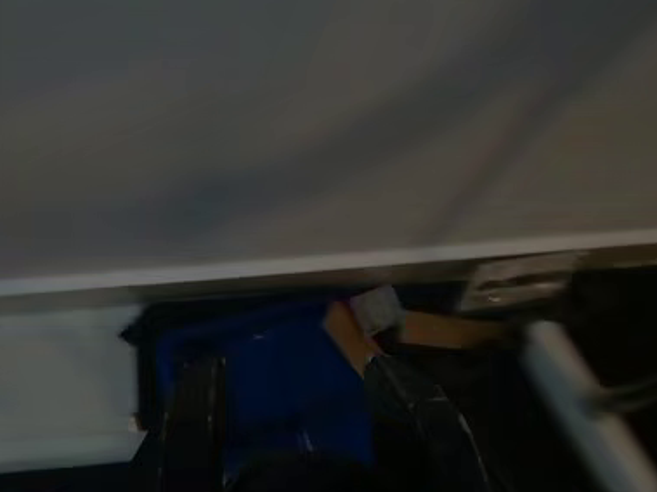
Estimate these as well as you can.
### The spot at (63, 427) is how far from the camera? (in millimetres) Leave out the unit.
590

### I need to know which is nearer the camera, the spot at (383, 279) or the spot at (311, 132).
spot at (311, 132)

### Depth reading at the spot at (6, 267)? (in millimetres) Leave out the unit.
507

